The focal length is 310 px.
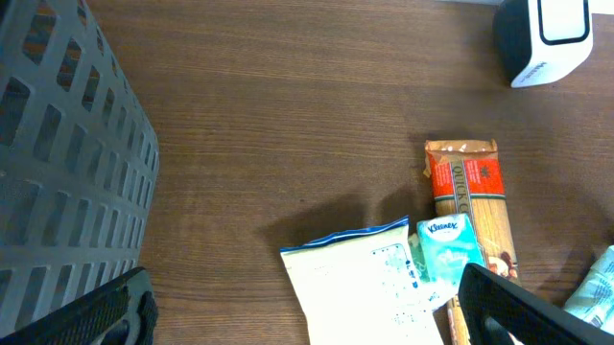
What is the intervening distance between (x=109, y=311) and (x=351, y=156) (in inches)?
13.06

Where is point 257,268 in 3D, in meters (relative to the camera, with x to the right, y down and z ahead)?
(-0.056, 0.105, 0.342)

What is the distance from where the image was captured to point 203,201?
35.6 centimetres

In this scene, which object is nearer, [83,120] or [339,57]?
[83,120]

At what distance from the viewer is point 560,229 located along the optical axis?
38.6 centimetres

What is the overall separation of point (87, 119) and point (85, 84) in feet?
0.07

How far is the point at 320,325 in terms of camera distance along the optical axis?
0.31 m

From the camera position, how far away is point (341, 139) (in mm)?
391

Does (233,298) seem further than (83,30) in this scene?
Yes

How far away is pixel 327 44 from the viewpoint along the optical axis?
426mm

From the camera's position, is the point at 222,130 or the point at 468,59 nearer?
the point at 222,130

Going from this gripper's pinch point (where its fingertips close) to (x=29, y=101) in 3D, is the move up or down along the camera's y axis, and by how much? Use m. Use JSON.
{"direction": "up", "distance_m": 0.066}

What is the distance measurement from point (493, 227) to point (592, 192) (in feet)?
0.59

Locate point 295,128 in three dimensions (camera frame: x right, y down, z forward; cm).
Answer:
(-1.7, -5.6, 39.0)

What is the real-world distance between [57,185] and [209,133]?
0.717ft

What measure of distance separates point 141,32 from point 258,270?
342mm

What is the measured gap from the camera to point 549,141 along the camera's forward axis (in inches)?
16.48

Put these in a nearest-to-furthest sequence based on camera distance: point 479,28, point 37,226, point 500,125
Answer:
1. point 37,226
2. point 500,125
3. point 479,28

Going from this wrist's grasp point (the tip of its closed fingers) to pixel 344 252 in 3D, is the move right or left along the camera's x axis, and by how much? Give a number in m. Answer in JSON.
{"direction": "right", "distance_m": 0.037}

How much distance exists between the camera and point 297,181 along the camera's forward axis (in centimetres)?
37.2

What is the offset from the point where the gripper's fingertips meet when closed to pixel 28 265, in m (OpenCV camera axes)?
(-0.136, 0.011, 0.055)

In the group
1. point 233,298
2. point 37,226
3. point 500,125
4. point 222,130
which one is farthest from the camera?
point 500,125

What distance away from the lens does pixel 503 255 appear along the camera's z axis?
1.114ft

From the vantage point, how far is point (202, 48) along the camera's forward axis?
40.8cm

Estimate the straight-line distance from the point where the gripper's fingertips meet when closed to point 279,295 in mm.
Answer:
262

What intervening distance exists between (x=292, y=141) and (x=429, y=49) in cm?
24.2

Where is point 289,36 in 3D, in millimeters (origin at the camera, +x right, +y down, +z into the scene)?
(-27, -187, 424)
